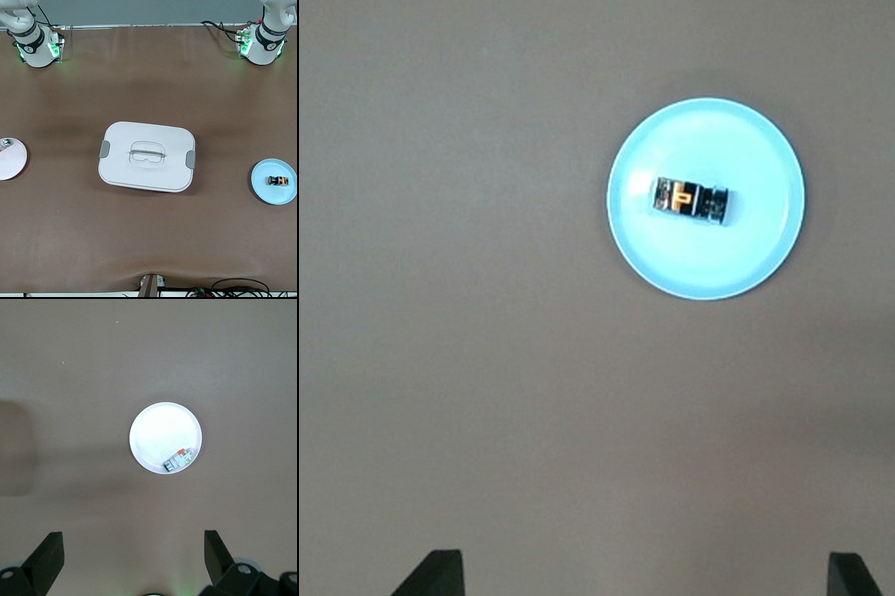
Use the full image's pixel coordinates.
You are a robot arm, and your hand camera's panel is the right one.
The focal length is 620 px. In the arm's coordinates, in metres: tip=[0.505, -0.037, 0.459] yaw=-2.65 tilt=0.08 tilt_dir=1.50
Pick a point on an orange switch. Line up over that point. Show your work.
Orange switch: pixel (694, 201)
Spot straight below the gripper: (694, 343)
Error right in the picture ≈ 0.004 m
Error up in the picture ≈ 0.136 m
Picture right, in the arm's axes = (cos(yaw), sin(yaw)) = (cos(-2.65), sin(-2.65)) = (-0.882, -0.472)
Picture up, in the arm's axes = (-sin(yaw), cos(yaw)) = (0.472, -0.882)
Move = error right · picture right + error up · picture up = 0.004 · (-0.882, -0.472) + 0.136 · (0.472, -0.882) = (0.061, -0.122) m
Goal = tip + move = (0.505, -0.037) + (0.061, -0.122) = (0.566, -0.159) m
Length of the move = √(0.061² + (-0.122)²) = 0.136 m
Lined up already (within 0.02 m)? 0.136 ≥ 0.02, so no
